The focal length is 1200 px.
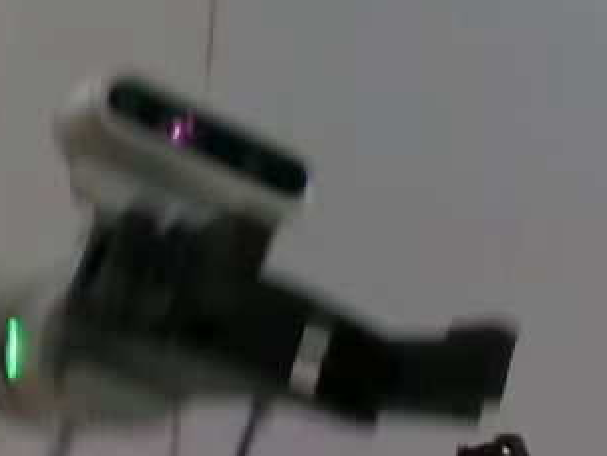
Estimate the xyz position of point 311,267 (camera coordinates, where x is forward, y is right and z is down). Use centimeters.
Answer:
(73.9, 0.5, 2.5)

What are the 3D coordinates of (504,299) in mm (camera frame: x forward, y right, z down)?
(761, 127, 45)

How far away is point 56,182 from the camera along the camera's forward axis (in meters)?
0.710

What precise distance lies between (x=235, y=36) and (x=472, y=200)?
17.8 centimetres

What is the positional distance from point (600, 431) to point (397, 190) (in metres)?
0.207

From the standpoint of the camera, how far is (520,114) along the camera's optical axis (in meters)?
0.753

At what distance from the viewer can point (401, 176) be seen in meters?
0.743

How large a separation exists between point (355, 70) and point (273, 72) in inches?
1.97

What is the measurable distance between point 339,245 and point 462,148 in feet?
0.322

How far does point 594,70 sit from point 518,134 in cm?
6.3

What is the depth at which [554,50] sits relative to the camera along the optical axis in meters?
0.754

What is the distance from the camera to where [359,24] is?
2.402ft

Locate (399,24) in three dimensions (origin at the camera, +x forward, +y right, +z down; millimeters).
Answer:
(736, 58, -124)

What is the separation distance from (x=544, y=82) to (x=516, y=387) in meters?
0.193

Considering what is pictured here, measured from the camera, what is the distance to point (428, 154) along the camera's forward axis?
2.445 feet

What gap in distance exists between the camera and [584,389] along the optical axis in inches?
30.46

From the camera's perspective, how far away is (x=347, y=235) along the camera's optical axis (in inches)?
29.15

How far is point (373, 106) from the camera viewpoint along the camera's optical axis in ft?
2.418
